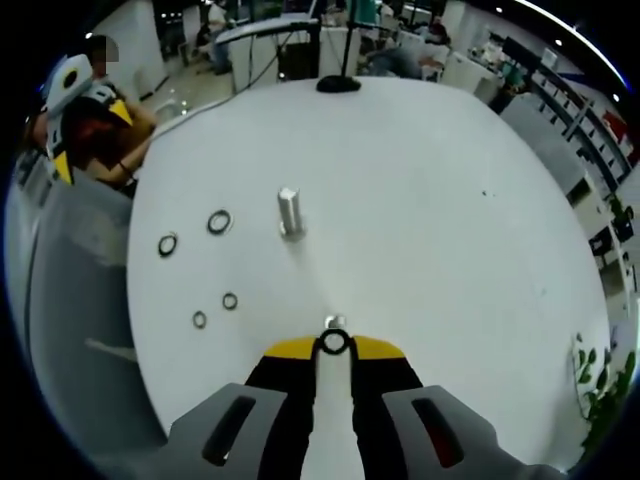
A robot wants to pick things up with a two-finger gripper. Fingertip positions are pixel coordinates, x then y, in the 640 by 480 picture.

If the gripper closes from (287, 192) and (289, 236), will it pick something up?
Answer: Yes

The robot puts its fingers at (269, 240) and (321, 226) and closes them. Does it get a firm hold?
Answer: No

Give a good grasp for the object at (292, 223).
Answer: [[269, 215], [310, 209]]

